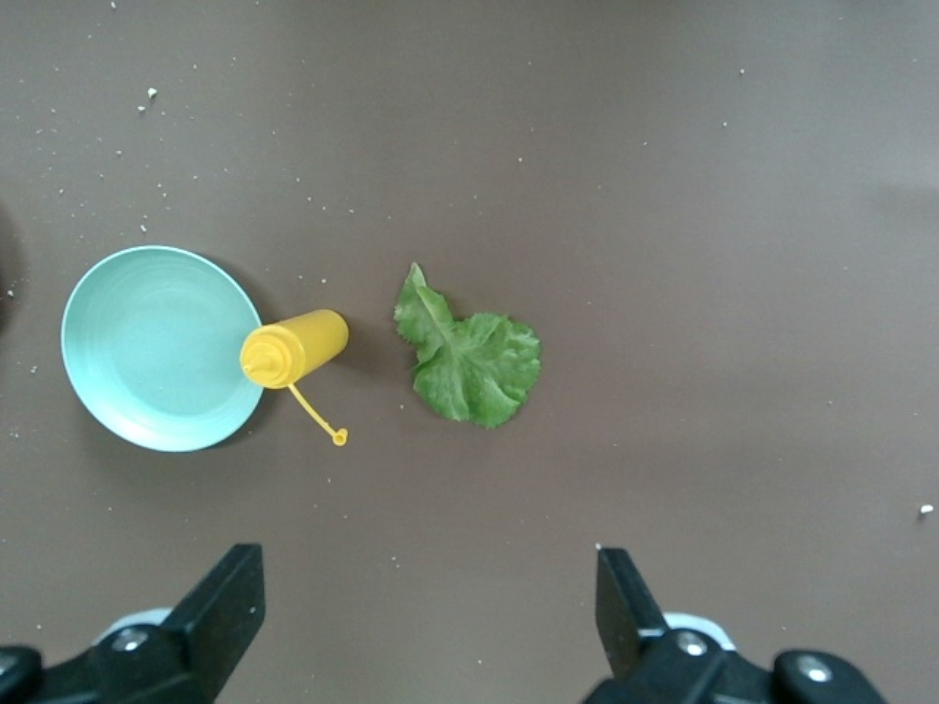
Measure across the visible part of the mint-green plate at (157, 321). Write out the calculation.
Real size ~ 19.6 cm
Edges: (162, 247), (162, 449)
Size in pixels = 449 - 247 = 202 px
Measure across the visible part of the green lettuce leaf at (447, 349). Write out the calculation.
Real size ~ 14.6 cm
Edges: (395, 320), (527, 394)
Size in pixels = sqrt((527 - 395)**2 + (394 - 320)**2) = 151 px
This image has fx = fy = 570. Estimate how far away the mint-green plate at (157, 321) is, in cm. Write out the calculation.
Depth = focal length * real size / size in pixels = 570 * 19.6 / 202 = 55.3 cm
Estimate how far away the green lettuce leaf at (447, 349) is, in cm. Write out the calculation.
Depth = focal length * real size / size in pixels = 570 * 14.6 / 151 = 55.1 cm
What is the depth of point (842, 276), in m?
0.53
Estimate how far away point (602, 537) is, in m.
0.59
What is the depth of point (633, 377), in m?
0.56
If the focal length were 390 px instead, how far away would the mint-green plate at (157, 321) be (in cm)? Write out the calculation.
Depth = focal length * real size / size in pixels = 390 * 19.6 / 202 = 37.8 cm
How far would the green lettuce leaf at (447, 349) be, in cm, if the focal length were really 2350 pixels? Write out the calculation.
Depth = focal length * real size / size in pixels = 2350 * 14.6 / 151 = 227.2 cm
